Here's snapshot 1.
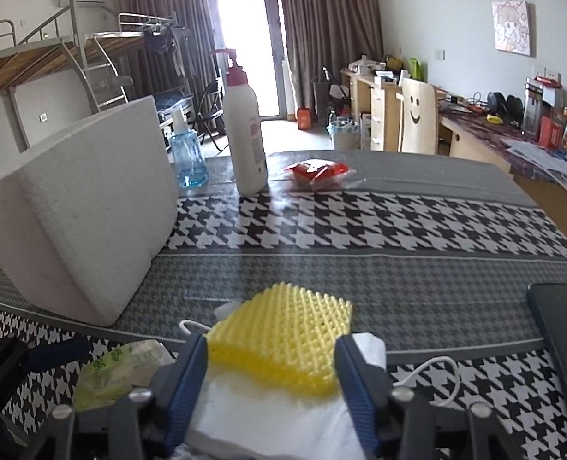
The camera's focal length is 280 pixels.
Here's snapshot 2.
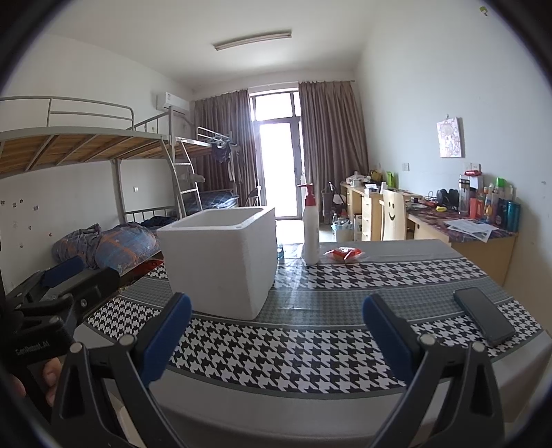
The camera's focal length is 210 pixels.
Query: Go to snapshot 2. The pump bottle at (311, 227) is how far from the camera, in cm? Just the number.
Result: 49.8
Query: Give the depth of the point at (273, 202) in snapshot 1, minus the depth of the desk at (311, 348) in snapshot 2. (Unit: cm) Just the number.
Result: 9.5
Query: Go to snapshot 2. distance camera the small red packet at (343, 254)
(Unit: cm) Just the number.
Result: 51.9
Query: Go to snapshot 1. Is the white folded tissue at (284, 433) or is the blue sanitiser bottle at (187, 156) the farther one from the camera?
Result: blue sanitiser bottle
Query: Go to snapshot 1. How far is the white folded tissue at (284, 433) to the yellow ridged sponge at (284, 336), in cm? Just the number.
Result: 4.7
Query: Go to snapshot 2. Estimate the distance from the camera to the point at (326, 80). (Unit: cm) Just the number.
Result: 317.7
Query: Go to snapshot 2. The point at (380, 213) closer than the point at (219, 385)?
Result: No.
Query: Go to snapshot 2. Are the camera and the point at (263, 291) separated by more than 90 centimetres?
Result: No.
